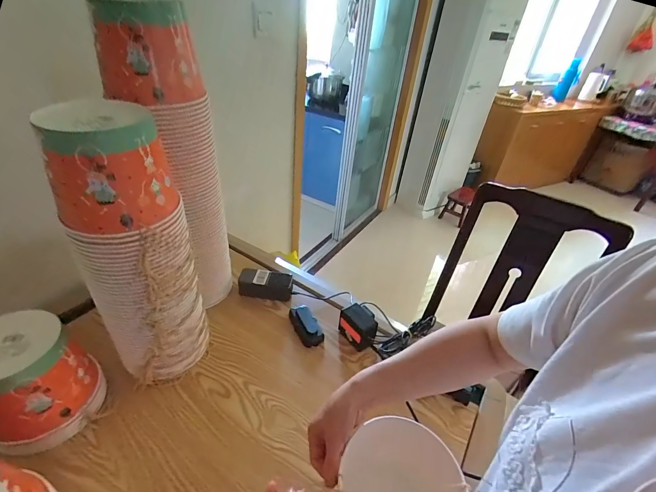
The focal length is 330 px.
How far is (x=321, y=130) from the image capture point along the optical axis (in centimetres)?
230.1

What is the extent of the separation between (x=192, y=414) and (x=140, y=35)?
23.88 inches

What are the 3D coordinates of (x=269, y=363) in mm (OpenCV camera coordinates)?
(-121, 243, 684)

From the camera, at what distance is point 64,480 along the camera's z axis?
1.594ft

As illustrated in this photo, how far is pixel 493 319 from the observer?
1.489ft

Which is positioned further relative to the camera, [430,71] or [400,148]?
[400,148]

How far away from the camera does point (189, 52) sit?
0.520 m

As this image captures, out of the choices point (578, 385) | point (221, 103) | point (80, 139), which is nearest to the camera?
point (578, 385)

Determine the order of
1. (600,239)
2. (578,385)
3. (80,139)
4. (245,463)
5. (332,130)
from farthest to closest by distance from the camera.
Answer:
1. (332,130)
2. (600,239)
3. (245,463)
4. (80,139)
5. (578,385)

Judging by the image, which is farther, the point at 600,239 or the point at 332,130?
the point at 332,130

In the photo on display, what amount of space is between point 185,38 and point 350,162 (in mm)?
1821

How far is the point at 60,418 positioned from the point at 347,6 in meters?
2.391

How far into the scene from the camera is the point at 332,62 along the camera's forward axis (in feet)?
7.824

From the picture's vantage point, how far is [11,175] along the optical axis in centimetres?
67.5

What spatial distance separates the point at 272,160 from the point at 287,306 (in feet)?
4.243

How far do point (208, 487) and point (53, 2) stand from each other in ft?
2.557

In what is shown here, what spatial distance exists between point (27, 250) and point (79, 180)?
1.630 ft

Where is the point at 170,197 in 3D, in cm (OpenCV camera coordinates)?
(-23.1, -7.2, 48.4)

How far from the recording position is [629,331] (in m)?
0.245

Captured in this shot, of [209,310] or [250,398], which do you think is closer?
[250,398]

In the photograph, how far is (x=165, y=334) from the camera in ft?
1.834

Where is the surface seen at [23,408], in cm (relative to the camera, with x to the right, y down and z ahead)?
(-43.5, 23.1, 47.1)

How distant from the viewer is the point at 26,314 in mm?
520
